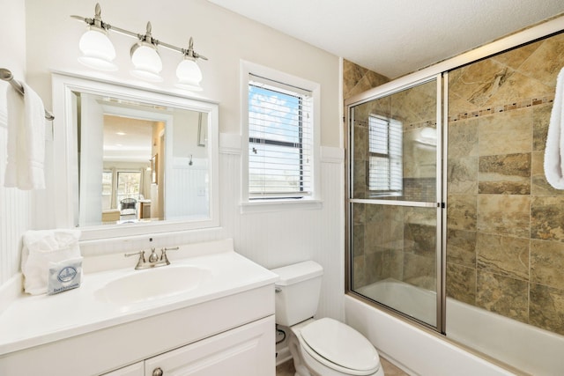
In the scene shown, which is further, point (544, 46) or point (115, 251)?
point (544, 46)

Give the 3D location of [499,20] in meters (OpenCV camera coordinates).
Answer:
(1.41, -1.08, 1.58)

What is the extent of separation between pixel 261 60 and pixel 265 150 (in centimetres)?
60

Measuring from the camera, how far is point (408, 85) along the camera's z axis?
171cm

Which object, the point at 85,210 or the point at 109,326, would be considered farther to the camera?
the point at 85,210

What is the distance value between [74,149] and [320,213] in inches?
61.6

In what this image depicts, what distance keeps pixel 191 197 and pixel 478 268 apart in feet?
7.18

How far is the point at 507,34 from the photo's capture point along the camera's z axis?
1750 mm

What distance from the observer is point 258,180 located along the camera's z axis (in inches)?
66.5

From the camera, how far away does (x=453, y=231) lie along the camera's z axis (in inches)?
80.7

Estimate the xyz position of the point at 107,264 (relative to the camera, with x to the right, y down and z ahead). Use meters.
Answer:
(-0.82, 0.36, 1.16)

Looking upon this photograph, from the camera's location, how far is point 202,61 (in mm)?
1440

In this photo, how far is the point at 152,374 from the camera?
0.84 meters

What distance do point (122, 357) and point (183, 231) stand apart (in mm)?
660

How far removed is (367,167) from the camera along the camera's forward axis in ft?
6.80

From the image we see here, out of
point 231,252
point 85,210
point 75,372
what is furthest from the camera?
point 231,252

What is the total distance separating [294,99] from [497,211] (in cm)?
173

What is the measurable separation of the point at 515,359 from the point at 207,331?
6.36 feet

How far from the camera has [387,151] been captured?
79.3 inches

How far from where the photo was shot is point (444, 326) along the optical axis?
1525 millimetres

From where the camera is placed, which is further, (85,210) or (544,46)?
(544,46)

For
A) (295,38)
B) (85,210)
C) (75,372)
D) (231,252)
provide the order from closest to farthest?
(75,372), (85,210), (231,252), (295,38)

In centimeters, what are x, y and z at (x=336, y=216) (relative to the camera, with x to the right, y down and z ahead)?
(46, 24, 207)
